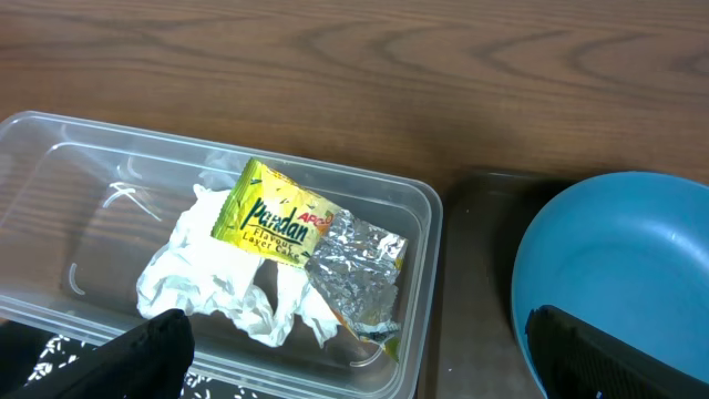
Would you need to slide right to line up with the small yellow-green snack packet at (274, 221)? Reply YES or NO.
NO.
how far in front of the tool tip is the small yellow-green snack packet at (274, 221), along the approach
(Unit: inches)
5.5 inches.
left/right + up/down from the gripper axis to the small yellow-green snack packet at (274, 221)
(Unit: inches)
2.2 inches to the left / 1.8 inches down.
